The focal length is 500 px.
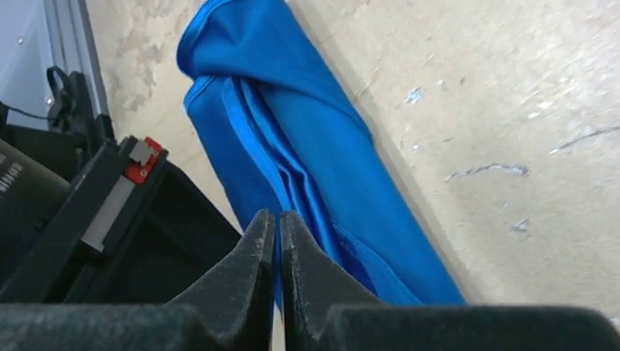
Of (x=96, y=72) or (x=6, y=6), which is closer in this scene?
(x=96, y=72)

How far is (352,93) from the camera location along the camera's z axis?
0.24 meters

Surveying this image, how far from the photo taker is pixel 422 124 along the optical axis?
21.1 cm

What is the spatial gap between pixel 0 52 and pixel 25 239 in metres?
0.60

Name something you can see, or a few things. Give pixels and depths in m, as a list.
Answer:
- napkin (292, 116): 0.237 m

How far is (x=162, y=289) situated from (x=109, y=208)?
0.141ft

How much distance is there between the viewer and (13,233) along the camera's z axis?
0.15m

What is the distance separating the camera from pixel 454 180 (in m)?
0.20

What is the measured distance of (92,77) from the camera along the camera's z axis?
44.8cm

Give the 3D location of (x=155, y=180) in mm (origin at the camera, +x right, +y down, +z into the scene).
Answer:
(-60, 2, 187)

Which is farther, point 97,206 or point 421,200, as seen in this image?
point 421,200

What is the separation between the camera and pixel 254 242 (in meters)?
0.11

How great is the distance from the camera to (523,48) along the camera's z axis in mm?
187

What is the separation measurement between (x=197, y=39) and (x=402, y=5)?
113 mm

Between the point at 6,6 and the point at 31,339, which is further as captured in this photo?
the point at 6,6

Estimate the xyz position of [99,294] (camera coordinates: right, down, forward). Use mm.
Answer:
(-70, 40, 161)

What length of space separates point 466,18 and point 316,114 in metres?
0.07

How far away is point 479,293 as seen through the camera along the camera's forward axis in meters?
0.19
